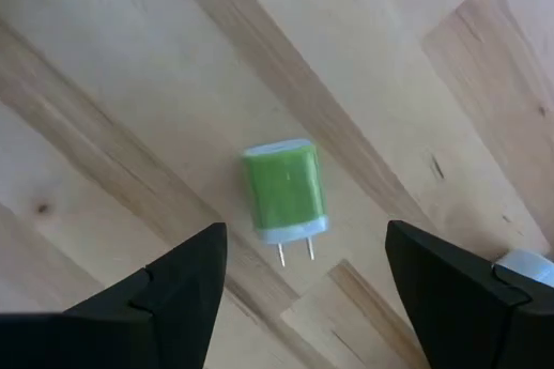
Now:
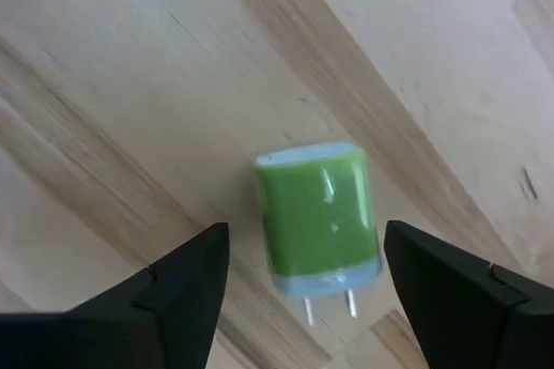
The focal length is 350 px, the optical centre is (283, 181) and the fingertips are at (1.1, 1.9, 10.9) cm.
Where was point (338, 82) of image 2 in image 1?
[299, 97]
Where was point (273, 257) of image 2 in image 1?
[255, 217]
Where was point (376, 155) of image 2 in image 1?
[327, 148]
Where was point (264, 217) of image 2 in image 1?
[249, 191]
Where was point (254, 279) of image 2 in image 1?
[242, 240]
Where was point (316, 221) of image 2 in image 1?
[284, 192]
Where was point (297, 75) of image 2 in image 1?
[270, 92]
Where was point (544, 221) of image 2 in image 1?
[449, 194]
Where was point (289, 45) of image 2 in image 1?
[263, 70]
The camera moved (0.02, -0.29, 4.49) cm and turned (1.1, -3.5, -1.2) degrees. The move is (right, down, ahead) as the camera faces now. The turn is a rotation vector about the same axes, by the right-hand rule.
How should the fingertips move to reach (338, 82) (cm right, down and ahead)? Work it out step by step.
Match in image 1: (299, 97)
Lens distortion: small
Without the rotation = (299, 97) rotated by (-1.1, 3.5, 1.2) degrees = (322, 104)
Parallax in y = 104 - 82 = 22 px
Pixels from centre = 104 - 181 = -77 px
Depth = (focal length * move down - pixels from centre * move ahead) / parallax = (350 * (-0.29) - (-77) * 4.49) / 22 = (-101.5 - (-345.73)) / 22 = 244.23 / 22 = 11.1 cm
Right of the camera = (x - centre x) * depth / focal length = (338 - 283) * 11.1 / 350 = 1.7 cm
Down from the camera = (y - centre y) * depth / focal length = (82 - 181) * 11.1 / 350 = -3.1 cm
From the fingertips = (right, down, depth) - fingertips = (1.7, -3.1, 11.1) - (1.1, 1.9, 10.9) = (0.6, -5.0, 0.2) cm
Between the fingers? no
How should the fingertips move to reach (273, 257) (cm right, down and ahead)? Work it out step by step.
Match in image 1: (255, 217)
Lens distortion: small
Without the rotation = (255, 217) rotated by (-1.1, 3.5, 1.2) degrees = (276, 223)
Parallax in y = 223 - 257 = -34 px
Pixels from centre = 223 - 181 = 42 px
Depth = (focal length * move down - pixels from centre * move ahead) / parallax = (350 * (-0.29) - 42 * 4.49) / (-34) = (-101.5 - 188.58) / (-34) = -290.08 / (-34) = 8.5 cm
Right of the camera = (x - centre x) * depth / focal length = (273 - 283) * 8.5 / 350 = -0.2 cm
Down from the camera = (y - centre y) * depth / focal length = (257 - 181) * 8.5 / 350 = 1.8 cm
From the fingertips = (right, down, depth) - fingertips = (-0.2, 1.8, 8.5) - (1.1, 1.9, 10.9) = (-1.3, -0.1, -2.4) cm
Between the fingers? yes
